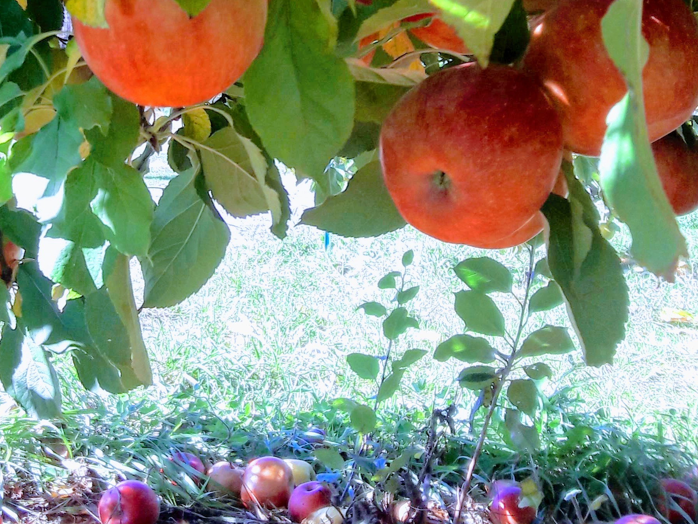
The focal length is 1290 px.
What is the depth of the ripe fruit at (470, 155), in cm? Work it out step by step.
Edges: (470, 62), (470, 245)
Actual size ≈ 7.8 cm
Apparent size = 245 − 62 = 183 px
Distance from the camera = focal length × actual size / apparent size = 1290 × 7.8 / 183 = 55.0 cm
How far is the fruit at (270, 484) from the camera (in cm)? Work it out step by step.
Edges: (241, 481), (293, 481)
Actual size ≈ 7.5 cm
Apparent size = 293 − 241 = 52 px
Distance from the camera = focal length × actual size / apparent size = 1290 × 7.5 / 52 = 186.1 cm
